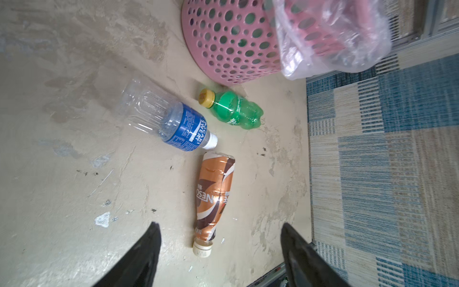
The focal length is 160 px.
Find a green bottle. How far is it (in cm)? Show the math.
Location: (236, 109)
Endpoints: (225, 122), (236, 94)
Apparent size = sqrt((236 - 225)^2 + (122 - 94)^2) = 30 px
Real size ≈ 5.6 cm
Distance = focal length * real size / apparent size = 160 * 5.6 / 30 = 29.9 cm
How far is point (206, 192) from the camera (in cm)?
26.4
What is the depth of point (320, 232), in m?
0.672
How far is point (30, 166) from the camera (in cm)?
16.7
